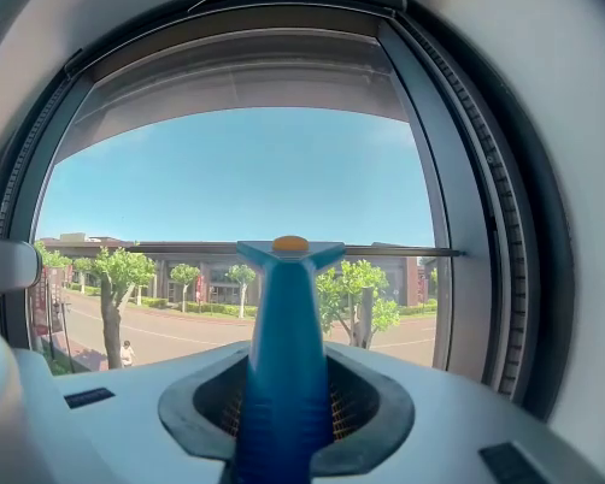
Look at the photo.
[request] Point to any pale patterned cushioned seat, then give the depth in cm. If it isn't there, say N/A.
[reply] N/A
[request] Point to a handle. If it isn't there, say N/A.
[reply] (285, 353)
